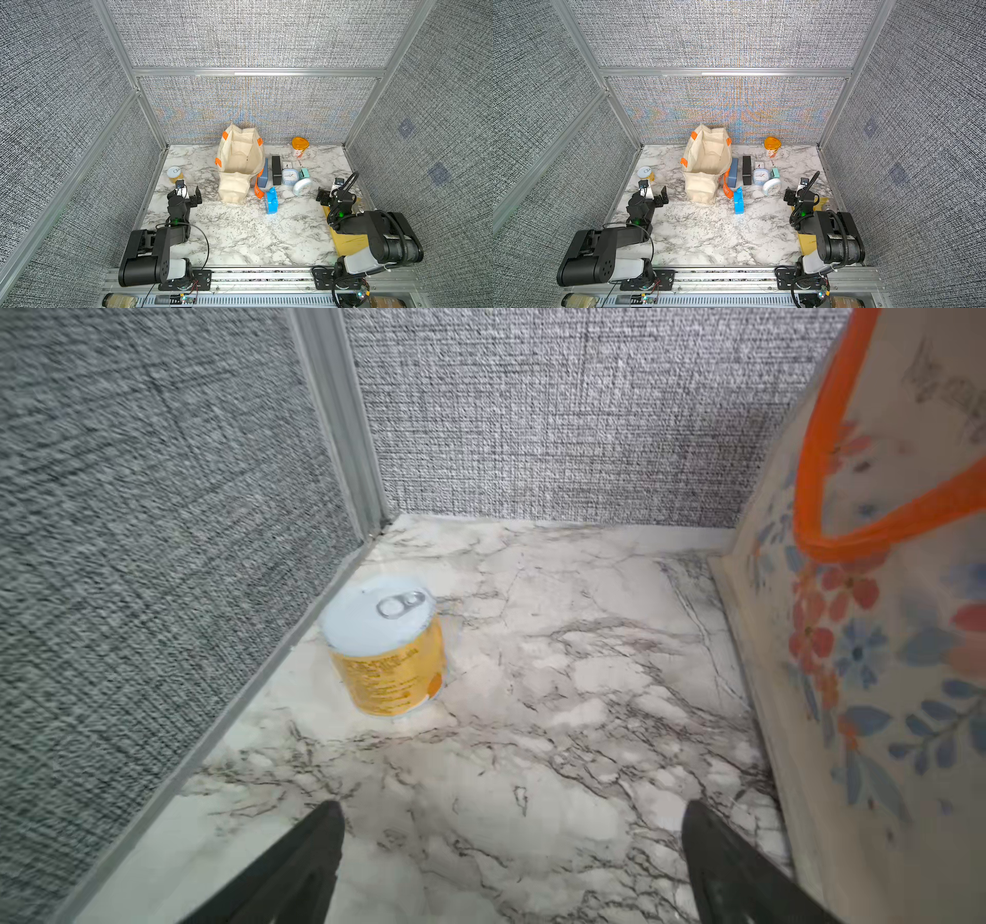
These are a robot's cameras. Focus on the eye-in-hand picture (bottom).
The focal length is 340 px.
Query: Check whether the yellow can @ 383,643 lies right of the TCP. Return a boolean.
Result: false
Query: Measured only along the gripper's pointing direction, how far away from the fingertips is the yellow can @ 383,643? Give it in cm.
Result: 11.7
